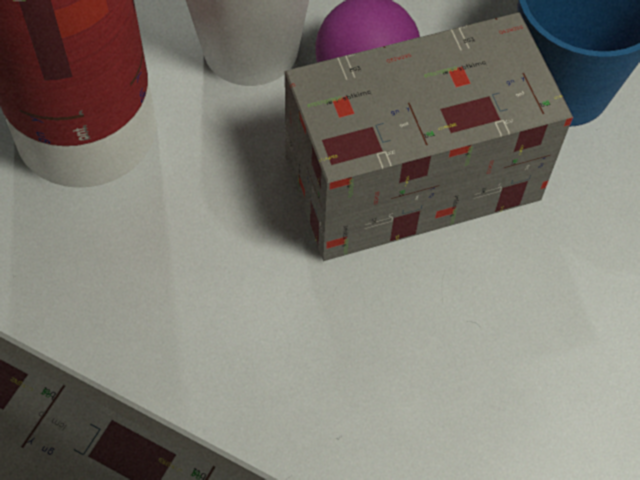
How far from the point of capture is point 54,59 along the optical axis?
0.50 m

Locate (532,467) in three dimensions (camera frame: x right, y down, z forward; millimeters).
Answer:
(99, 106, 535)

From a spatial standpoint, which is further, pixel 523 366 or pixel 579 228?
pixel 579 228

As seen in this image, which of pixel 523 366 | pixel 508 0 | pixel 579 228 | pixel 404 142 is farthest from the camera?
pixel 508 0

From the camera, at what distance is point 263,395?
54.9cm

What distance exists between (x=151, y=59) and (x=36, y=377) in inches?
36.18

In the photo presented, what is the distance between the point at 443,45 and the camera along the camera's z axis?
0.55 meters

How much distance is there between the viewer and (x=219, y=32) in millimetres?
586

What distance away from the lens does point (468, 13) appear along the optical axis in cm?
66.0

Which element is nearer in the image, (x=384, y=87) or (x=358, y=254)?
(x=384, y=87)

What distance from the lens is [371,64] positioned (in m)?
0.54

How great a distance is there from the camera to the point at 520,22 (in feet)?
1.83

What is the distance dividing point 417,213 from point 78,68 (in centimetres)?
17.8

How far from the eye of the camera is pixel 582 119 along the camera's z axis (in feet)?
2.03

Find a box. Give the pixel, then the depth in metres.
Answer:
(422, 134), 0.526 metres

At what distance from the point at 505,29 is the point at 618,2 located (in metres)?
0.09

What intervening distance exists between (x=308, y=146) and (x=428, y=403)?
0.14 metres

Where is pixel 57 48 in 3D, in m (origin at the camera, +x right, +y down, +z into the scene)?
(-0.114, -0.083, 0.499)
